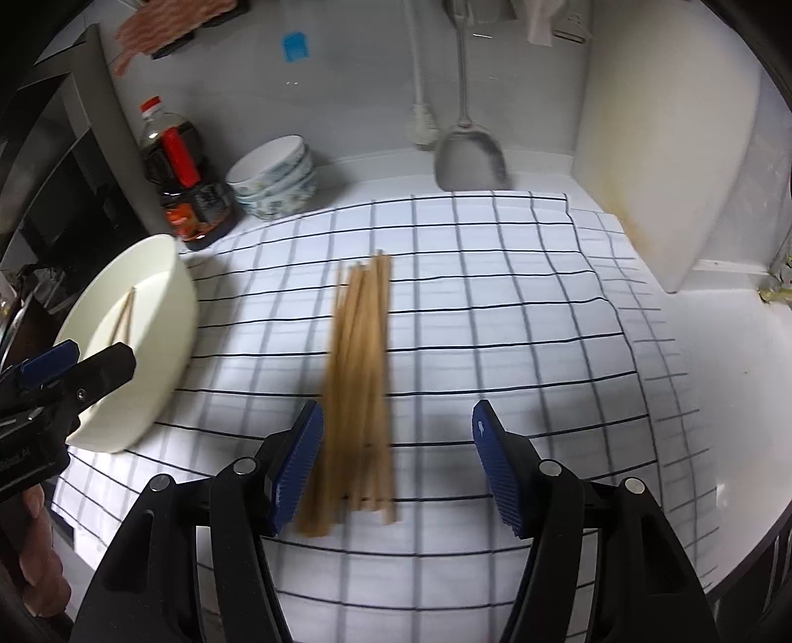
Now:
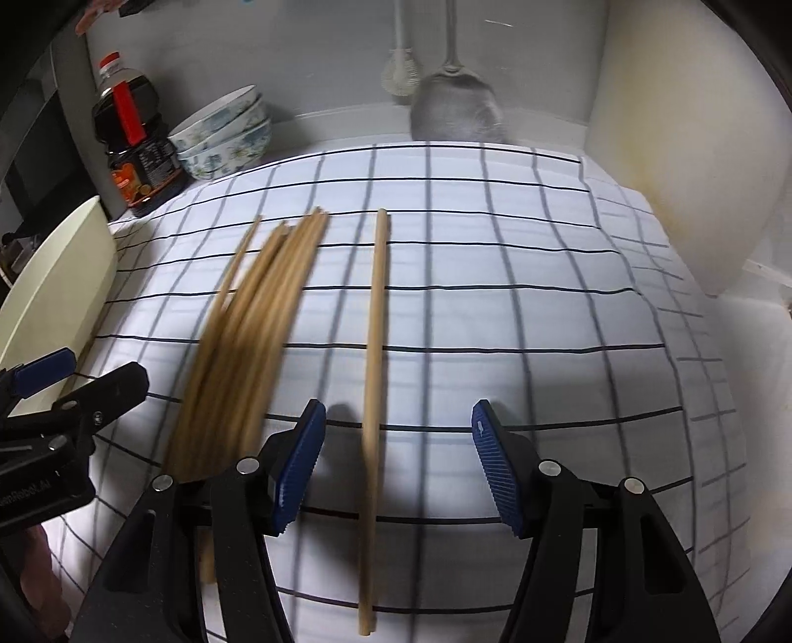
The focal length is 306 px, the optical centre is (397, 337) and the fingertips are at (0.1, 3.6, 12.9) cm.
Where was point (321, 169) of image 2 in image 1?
[375, 217]
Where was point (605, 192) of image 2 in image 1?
[585, 221]
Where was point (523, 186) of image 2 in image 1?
[524, 225]
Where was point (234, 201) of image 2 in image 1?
[304, 241]
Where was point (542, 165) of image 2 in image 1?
[537, 205]
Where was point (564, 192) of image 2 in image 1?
[554, 226]
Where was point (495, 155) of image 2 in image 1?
[502, 201]
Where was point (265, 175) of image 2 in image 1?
[326, 220]
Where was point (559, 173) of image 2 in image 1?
[550, 210]
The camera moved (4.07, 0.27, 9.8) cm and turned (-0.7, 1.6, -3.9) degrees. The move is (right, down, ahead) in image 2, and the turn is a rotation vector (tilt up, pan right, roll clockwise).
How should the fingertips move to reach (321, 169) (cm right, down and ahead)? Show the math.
In image 1: (375, 217)
Lens distortion: too large to triangulate
Depth ≈ 23.4 cm
Right of the camera ≈ -6.7 cm
Down from the camera ≈ -14.9 cm
Offset = (right, down, depth) − fingertips = (-6.7, -14.9, 23.4) − (0.1, 3.6, 12.9) = (-6.8, -18.5, 10.5) cm
Would the fingertips close on that exact spot? no
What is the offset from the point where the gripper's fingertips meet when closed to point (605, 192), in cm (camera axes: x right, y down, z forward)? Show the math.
In image 1: (585, 221)
Lens distortion: too large to triangulate
Depth ≈ 20.6 cm
Right of the camera ≈ 18.9 cm
Down from the camera ≈ -13.3 cm
Offset = (right, down, depth) − fingertips = (18.9, -13.3, 20.6) − (0.1, 3.6, 12.9) = (18.8, -16.9, 7.7) cm
Would the fingertips close on that exact spot? no
